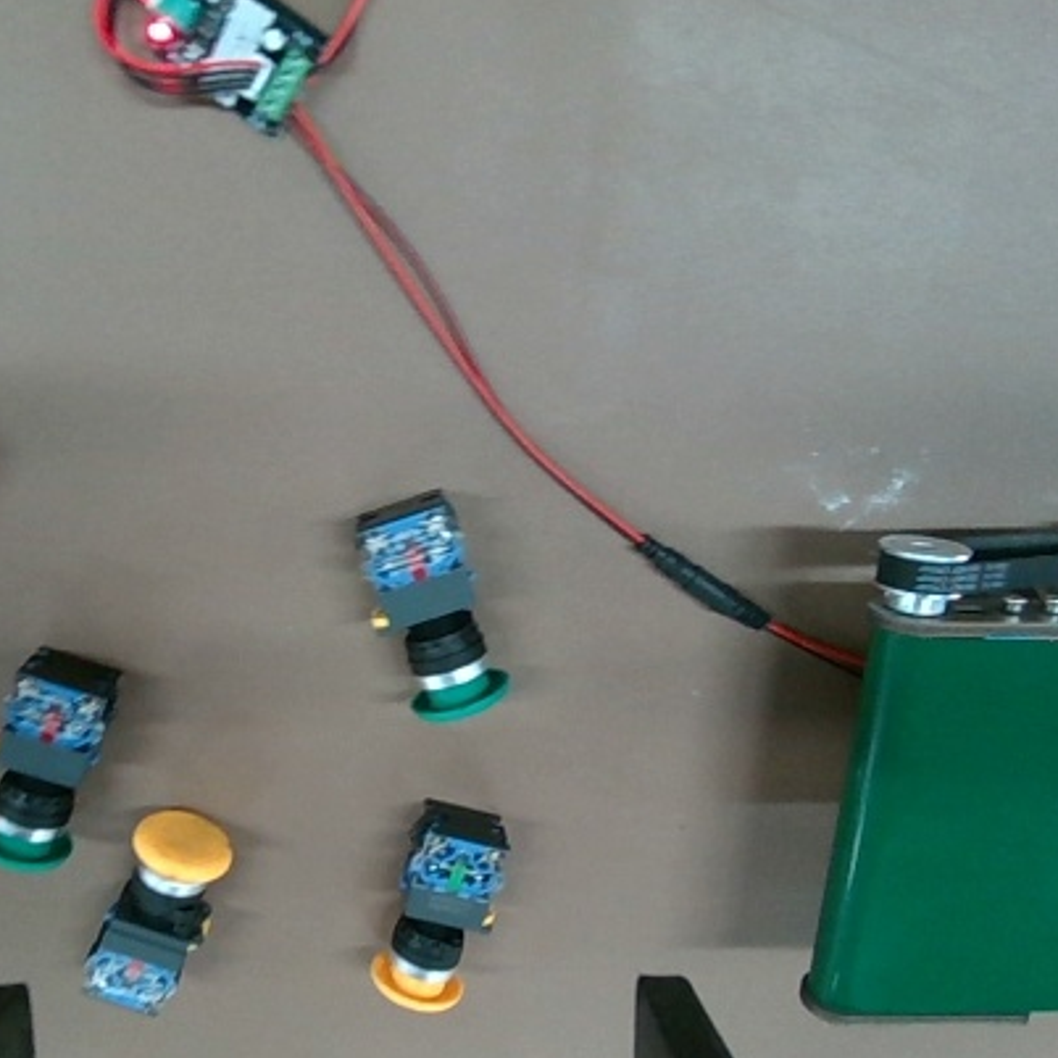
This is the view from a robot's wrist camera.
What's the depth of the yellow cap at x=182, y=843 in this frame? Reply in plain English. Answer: Somewhere near 39.3 centimetres.
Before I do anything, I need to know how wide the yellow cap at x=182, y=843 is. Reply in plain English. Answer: It's about 3.9 centimetres across.
